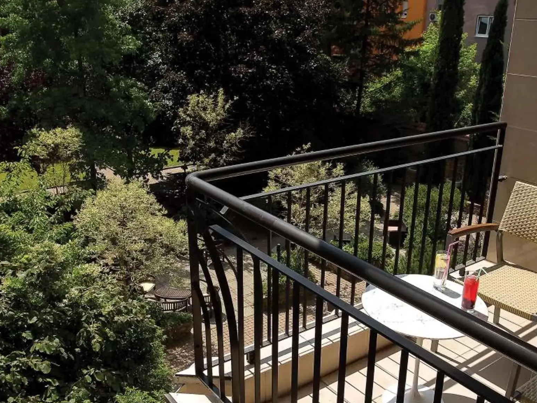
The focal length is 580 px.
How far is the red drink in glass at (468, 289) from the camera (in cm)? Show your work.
Opposite edges: (473, 273), (467, 310)
Actual size ≈ 17.6 cm
Apparent size = sqrt((473 - 467)^2 + (310 - 273)^2) = 37 px
Distance = focal length * actual size / apparent size = 580 * 17.6 / 37 = 275.9 cm
